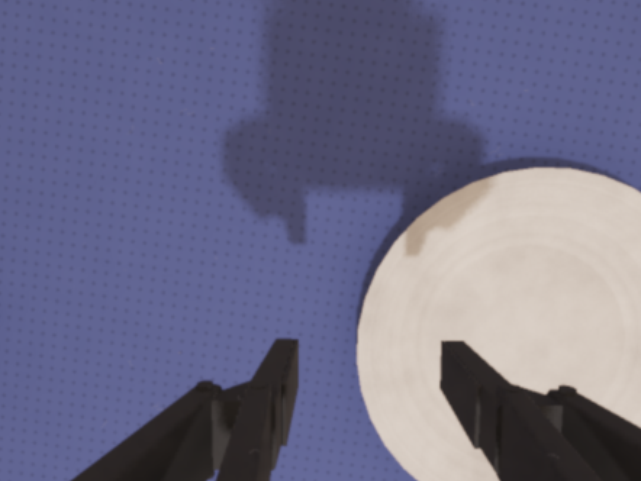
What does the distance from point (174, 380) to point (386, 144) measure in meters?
0.227

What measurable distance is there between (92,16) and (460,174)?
0.895 ft

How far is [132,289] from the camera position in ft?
0.988

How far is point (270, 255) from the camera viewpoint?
0.971ft

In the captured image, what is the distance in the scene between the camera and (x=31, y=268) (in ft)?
0.992

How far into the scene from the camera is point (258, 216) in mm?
294

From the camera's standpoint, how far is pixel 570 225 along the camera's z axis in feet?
0.911

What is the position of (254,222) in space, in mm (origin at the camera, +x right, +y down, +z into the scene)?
(-46, -13, 294)

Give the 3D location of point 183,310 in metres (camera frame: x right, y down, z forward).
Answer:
(-0.098, 0.051, 0.301)

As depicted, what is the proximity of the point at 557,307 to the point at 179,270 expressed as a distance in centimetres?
26.8

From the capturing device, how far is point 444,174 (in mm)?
287

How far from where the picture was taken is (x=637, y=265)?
0.277 metres

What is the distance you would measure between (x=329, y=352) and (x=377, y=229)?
0.095 metres

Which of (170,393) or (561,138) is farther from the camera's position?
(170,393)

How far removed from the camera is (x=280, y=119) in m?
0.288
